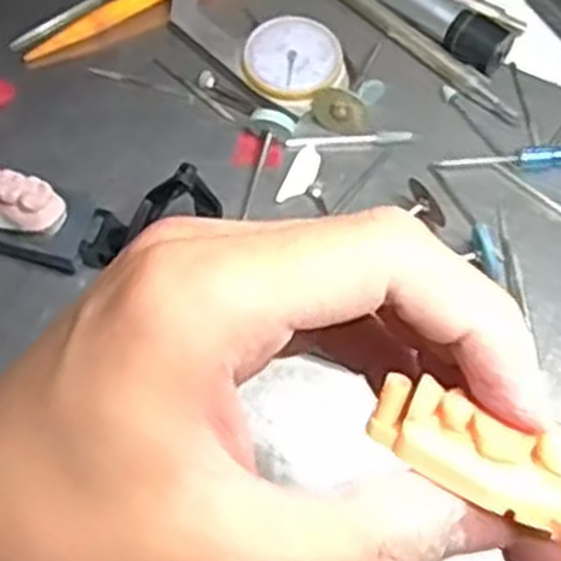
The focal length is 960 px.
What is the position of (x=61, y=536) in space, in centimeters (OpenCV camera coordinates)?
(-3.9, 4.4, 17.4)

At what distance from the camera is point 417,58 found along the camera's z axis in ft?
1.22

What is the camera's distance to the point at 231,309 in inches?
6.70

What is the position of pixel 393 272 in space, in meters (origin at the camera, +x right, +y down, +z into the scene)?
(0.020, -0.002, 0.173)

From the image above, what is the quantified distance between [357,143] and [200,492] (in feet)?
0.66

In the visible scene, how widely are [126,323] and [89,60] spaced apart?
226 mm

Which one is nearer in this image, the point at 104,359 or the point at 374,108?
the point at 104,359

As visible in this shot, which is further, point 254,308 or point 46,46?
point 46,46

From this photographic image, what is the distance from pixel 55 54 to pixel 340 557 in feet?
0.83

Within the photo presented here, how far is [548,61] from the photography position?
378mm

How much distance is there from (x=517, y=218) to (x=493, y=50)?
67 mm

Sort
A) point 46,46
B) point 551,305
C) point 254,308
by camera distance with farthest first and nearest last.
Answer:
point 46,46
point 551,305
point 254,308

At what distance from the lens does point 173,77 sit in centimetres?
36.5

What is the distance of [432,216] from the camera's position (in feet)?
1.10

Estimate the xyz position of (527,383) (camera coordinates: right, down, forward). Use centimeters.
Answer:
(4.4, 1.8, 17.8)

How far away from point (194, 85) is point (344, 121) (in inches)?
2.36

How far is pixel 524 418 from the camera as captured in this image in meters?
0.18

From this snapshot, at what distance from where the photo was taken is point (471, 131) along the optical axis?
1.182 ft

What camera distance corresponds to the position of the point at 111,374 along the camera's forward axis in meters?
0.17

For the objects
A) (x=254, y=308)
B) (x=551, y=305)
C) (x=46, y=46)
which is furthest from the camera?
(x=46, y=46)

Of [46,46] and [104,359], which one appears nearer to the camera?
[104,359]

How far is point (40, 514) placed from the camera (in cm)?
17.4
